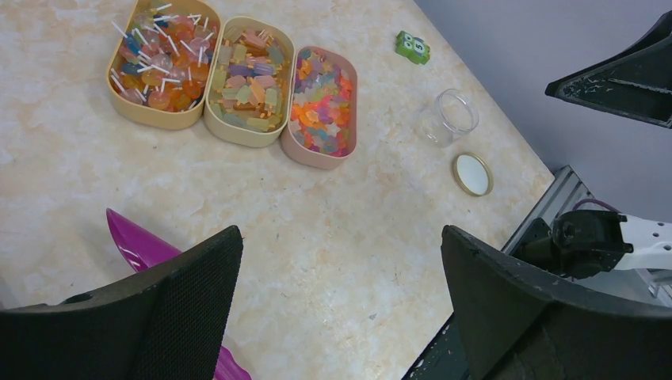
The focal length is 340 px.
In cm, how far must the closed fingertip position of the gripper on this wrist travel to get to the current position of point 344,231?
31.6

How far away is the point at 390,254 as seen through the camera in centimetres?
48.0

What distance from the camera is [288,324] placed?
386mm

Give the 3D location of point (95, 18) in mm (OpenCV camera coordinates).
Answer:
(-311, -217, 428)

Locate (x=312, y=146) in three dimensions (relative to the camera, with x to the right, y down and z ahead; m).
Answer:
(-0.040, -0.060, 0.473)

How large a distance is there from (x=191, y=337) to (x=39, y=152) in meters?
0.373

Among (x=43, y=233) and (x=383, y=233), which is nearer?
(x=43, y=233)

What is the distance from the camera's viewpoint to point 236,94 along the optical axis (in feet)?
1.438

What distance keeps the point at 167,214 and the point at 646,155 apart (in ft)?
2.775

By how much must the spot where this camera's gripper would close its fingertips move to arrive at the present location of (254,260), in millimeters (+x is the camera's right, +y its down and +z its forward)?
(-101, 63, 248)

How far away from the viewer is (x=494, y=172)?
65.1 centimetres

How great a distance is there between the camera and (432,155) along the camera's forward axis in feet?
1.957

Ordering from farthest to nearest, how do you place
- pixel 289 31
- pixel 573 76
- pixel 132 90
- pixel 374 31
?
pixel 374 31, pixel 289 31, pixel 132 90, pixel 573 76

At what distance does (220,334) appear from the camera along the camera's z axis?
12.2 centimetres

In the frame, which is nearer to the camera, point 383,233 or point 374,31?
point 383,233

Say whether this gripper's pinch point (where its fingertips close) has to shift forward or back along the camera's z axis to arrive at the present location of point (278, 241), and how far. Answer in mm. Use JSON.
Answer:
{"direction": "forward", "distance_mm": 269}

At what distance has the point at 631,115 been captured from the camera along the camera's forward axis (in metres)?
0.274

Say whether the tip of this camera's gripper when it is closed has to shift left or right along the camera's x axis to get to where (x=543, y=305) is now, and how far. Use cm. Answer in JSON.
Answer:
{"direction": "right", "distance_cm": 4.4}

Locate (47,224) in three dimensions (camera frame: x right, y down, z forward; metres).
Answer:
(-0.283, 0.033, 0.326)

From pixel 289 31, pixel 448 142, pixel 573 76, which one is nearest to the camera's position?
pixel 573 76

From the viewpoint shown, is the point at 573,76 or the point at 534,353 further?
the point at 573,76

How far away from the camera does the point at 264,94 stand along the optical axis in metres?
0.459

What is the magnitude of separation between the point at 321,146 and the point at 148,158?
0.214 m

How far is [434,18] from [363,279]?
2.193ft

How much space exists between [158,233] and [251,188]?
0.383ft

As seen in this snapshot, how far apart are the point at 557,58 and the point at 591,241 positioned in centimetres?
41.5

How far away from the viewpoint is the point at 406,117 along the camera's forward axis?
606mm
